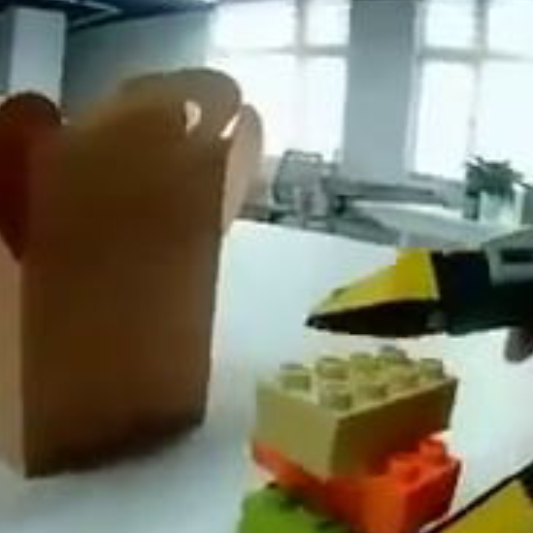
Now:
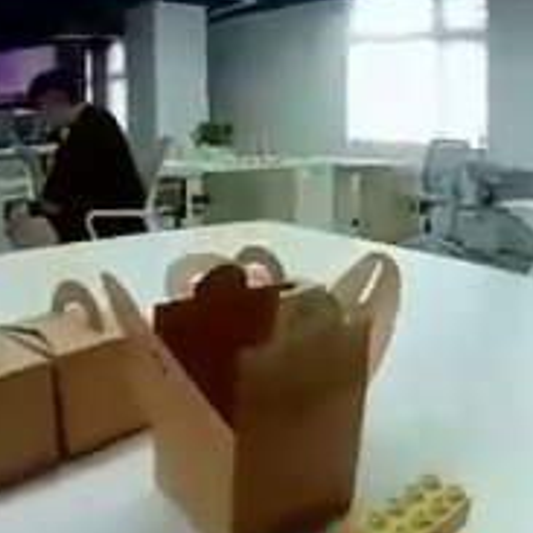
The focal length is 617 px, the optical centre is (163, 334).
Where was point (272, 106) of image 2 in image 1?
hidden
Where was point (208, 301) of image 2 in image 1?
[5, 133]
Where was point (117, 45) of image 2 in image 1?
out of view
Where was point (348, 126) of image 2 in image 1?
hidden
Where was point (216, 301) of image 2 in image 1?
[21, 142]
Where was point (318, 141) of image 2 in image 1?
hidden
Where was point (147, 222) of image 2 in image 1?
out of view
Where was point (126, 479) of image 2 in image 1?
out of view
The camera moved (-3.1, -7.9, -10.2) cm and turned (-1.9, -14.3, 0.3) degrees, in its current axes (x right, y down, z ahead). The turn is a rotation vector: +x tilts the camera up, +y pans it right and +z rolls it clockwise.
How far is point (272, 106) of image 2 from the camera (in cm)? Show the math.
Same point in image 1: hidden, so can't triangulate
Depth by eye ≈ 601.9 cm
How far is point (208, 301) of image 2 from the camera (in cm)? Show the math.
Same point in image 1: (5, 133)
Lens distortion: too large to triangulate
Depth by eye ≈ 38.2 cm
